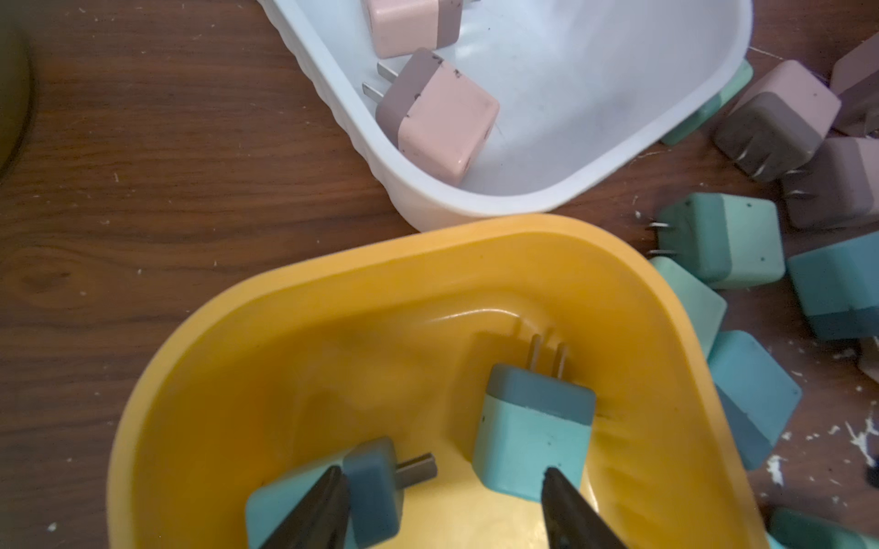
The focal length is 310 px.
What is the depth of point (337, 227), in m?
0.15
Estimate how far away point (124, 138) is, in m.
0.15
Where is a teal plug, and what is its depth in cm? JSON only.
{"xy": [718, 231], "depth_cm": 14.7}
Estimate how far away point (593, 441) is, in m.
0.14
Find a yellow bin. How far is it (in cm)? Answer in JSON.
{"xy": [349, 347], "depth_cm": 14.0}
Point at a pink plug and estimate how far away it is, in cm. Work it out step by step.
Location: (410, 25)
Edge pixels: (370, 29), (459, 29)
Apparent size = 459 − 370 = 89 px
Real size ≈ 4.7 cm
Depth = focal length × real size / apparent size = 310 × 4.7 / 89 = 16.4 cm
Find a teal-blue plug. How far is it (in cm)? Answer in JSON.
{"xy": [380, 479], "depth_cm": 9.1}
